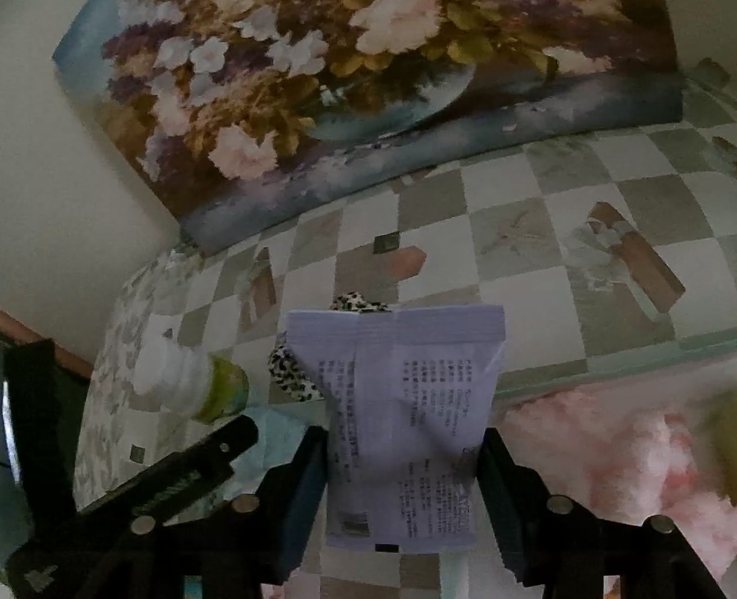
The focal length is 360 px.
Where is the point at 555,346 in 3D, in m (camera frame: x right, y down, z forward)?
(0.115, 0.027, 0.200)

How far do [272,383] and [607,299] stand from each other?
27.2cm

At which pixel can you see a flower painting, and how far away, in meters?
(362, 43), 0.260 meters

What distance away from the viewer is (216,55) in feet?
0.896

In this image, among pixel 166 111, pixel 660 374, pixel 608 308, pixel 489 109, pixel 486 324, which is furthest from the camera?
pixel 166 111

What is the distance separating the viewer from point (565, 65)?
233 mm

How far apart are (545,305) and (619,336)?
0.177 feet

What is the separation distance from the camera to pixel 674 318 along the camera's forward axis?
0.542 feet

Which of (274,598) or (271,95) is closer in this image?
(274,598)

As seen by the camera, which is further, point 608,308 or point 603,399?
point 608,308

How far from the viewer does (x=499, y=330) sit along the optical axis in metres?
0.094

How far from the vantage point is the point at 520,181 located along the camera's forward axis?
10.83 inches

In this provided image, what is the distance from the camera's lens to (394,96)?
0.966ft

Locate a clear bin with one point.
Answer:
(689, 366)

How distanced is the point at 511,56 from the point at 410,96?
99 millimetres

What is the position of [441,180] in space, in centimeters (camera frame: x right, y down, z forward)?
(6.6, -11.2, 32.1)

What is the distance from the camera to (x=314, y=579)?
200mm

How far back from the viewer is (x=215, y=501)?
0.274 meters

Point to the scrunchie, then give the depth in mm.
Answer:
[289, 376], 253 mm

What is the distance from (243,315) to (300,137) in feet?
0.637

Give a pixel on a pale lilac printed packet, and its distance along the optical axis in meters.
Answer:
(404, 414), 0.099 meters
